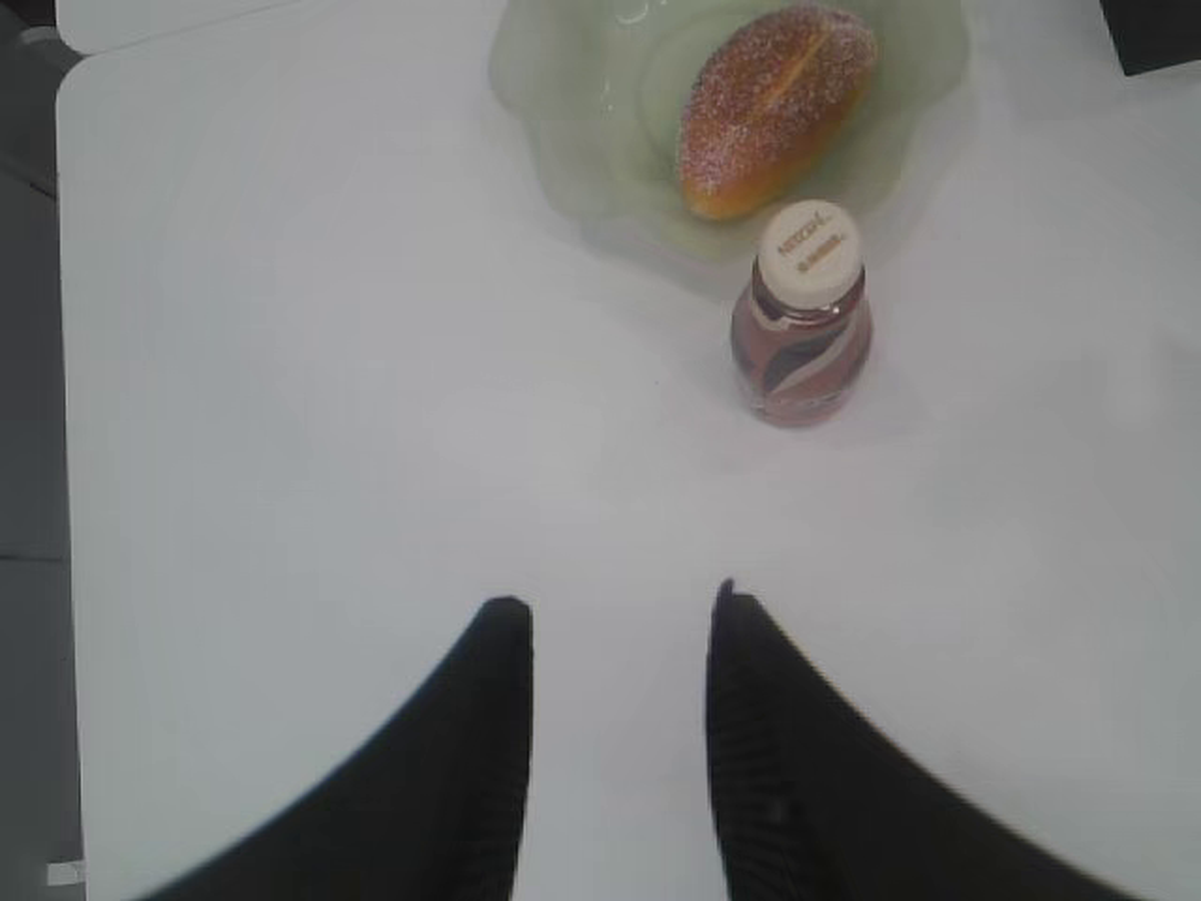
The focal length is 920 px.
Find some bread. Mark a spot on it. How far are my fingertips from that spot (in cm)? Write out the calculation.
Where the fingertips would meet: pixel (618, 662), depth ≈ 12.0 cm
Bread: pixel (781, 85), depth ≈ 40.8 cm
Ahead = object depth - fingertip depth = 40.8 - 12.0 = 28.8 cm
Right of the fingertips ≈ 7.7 cm
Down from the fingertips ≈ -17.8 cm
Straight-line distance = √(ahead² + right² + down²) = √(28.8² + 7.7² + (-17.8)²) = 34.7 cm
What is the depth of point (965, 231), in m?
0.44
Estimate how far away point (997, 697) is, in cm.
40.3
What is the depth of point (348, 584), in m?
0.47
